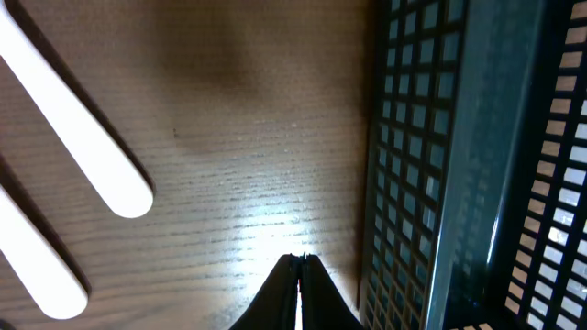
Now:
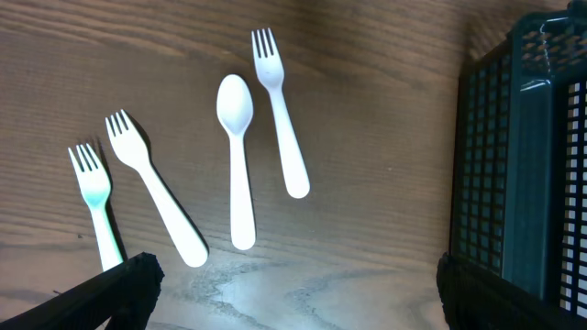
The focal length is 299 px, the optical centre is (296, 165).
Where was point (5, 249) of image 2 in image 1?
out of view
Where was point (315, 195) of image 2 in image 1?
[166, 203]
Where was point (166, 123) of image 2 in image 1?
out of view
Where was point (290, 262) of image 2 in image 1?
[163, 306]
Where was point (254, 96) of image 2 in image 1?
out of view
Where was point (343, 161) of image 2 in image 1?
[204, 130]
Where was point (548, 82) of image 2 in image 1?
out of view
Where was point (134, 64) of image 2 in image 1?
out of view
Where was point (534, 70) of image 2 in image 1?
out of view
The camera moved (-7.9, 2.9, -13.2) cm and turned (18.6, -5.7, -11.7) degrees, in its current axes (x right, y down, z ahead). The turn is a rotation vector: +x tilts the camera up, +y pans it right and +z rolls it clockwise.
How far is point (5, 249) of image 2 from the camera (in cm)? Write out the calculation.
In image 1: out of view, so can't triangulate
Depth ≈ 26.3 cm
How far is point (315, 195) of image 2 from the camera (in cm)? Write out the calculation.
In image 1: (166, 203)
Lens distortion: small
Corrected for the turn = (166, 203) rotated by (-18.6, 5.7, 11.7) degrees = (176, 278)
Parallax in x = 176 − 315 = -139 px
Pixels from centre = 176 − 296 = -120 px
Depth = (focal length × move right − pixels from centre × move ahead) / parallax = (299 × (-7.9) − (-120) × (-13.2)) / (-139) = (-2362.1 − 1584) / (-139) = -3946.1 / (-139) = 28.4 cm
